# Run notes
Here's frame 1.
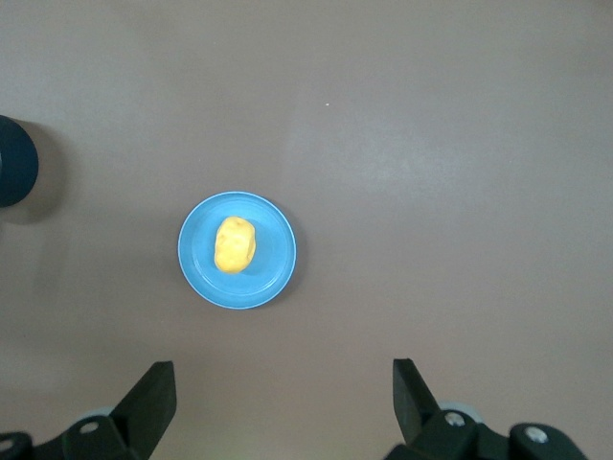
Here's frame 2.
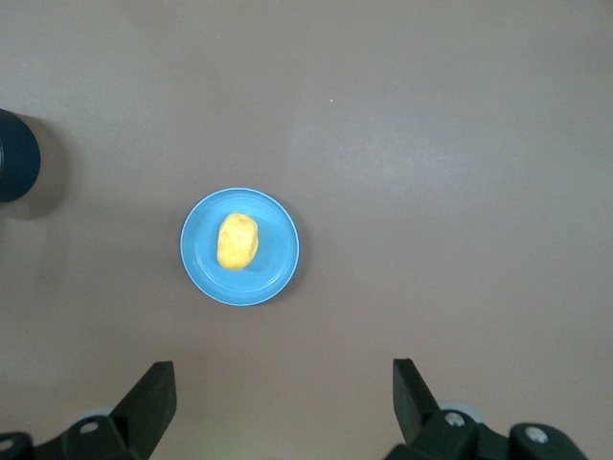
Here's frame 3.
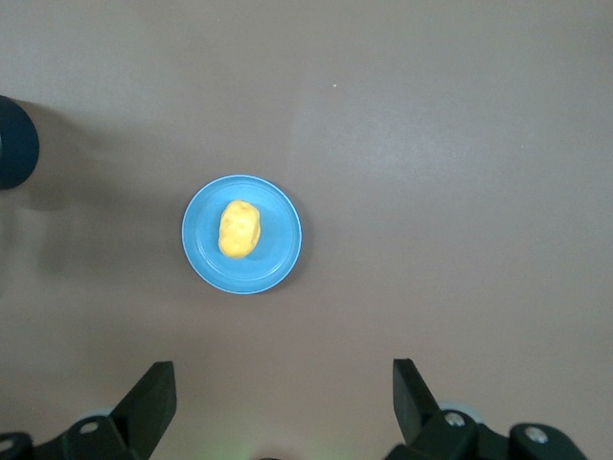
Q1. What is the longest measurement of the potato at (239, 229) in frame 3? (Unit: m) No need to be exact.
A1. 0.09 meters

